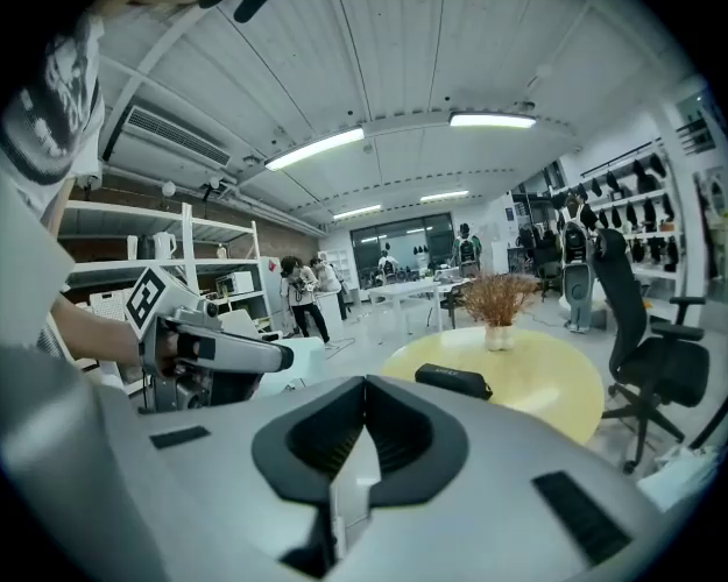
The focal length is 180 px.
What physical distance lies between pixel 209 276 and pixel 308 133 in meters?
2.241

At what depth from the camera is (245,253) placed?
2587mm

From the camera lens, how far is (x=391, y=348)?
7.213ft

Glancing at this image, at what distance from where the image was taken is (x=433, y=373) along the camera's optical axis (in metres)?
0.356

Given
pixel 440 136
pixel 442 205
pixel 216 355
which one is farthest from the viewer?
pixel 442 205

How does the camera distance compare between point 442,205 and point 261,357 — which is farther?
point 442,205

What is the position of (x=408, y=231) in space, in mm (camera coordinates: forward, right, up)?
(4691, 1243, 1682)

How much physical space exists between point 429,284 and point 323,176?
2.665 meters

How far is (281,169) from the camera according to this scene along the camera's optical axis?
7.494ft

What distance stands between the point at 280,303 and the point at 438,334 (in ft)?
7.884

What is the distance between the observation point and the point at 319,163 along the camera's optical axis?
2401 mm

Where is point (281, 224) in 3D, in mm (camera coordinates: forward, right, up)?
(3687, -1914, 1551)

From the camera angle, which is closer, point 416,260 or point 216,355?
point 216,355

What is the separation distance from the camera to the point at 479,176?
10.393 feet

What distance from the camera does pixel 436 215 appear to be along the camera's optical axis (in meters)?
4.538

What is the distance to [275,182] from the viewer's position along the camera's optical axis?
2.558 meters

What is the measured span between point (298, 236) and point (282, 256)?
1074 millimetres

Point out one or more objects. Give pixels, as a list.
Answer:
- glasses case (452, 381)
- table (537, 390)
